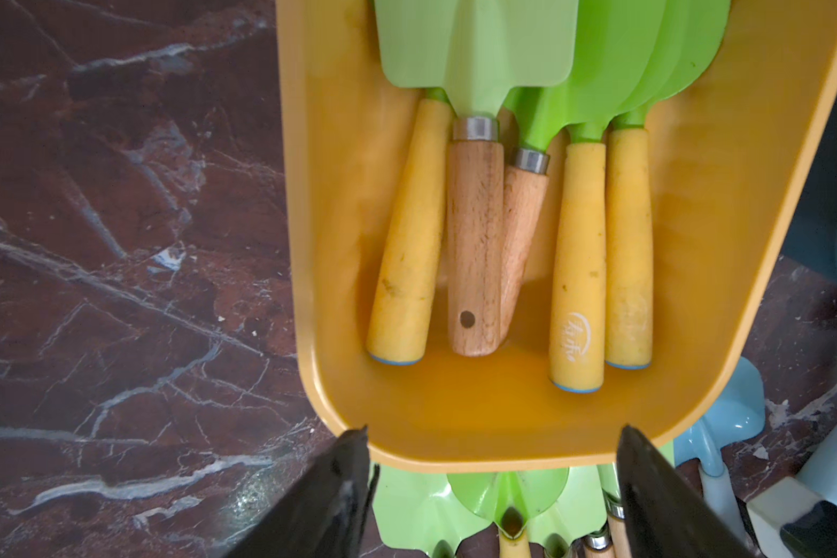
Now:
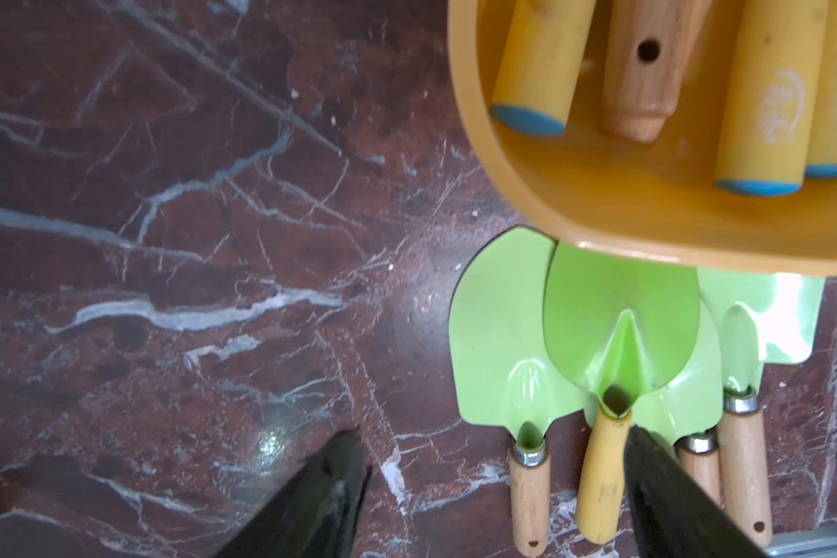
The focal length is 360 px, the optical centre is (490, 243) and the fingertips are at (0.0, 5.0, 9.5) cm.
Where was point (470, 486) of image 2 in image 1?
out of view
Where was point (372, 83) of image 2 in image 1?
[284, 304]
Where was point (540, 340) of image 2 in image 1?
[442, 478]
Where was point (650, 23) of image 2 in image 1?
[466, 302]
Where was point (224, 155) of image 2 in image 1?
[164, 366]
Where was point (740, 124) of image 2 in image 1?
[555, 341]
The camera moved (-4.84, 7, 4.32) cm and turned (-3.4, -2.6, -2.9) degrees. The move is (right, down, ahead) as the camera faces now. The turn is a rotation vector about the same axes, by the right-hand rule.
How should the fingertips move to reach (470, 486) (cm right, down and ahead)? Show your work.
In image 1: out of view, so can't triangulate
Depth by eye: about 22.4 cm
Right of the camera: about -1.3 cm
Down from the camera: about 14.2 cm
From the fingertips = (right, down, depth) - fingertips = (-1.3, 14.2, 22.4) - (0.0, 5.0, 9.5) = (-1.3, 9.2, 12.9) cm
Between the fingers? no
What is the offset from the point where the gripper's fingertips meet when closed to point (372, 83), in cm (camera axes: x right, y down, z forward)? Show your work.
In image 1: (284, 304)
Lens distortion: small
With the camera's turn undone = (284, 304) rotated by (3.4, 2.6, 2.9) degrees = (304, 271)
Disparity in y = 271 - 83 = 188 px
Pixels from centre = 271 - 243 = 28 px
Depth = (focal length * move down - pixels from centre * move ahead) / disparity = (360 * 7 - 28 * 4.32) / 188 = (2520 - 120.96) / 188 = 2399.04 / 188 = 12.8 cm
Right of the camera: about -4.2 cm
Down from the camera: about -5.4 cm
From the fingertips = (right, down, depth) - fingertips = (-4.2, -5.4, 12.8) - (0.0, 5.0, 9.5) = (-4.2, -10.4, 3.3) cm
Between the fingers? no
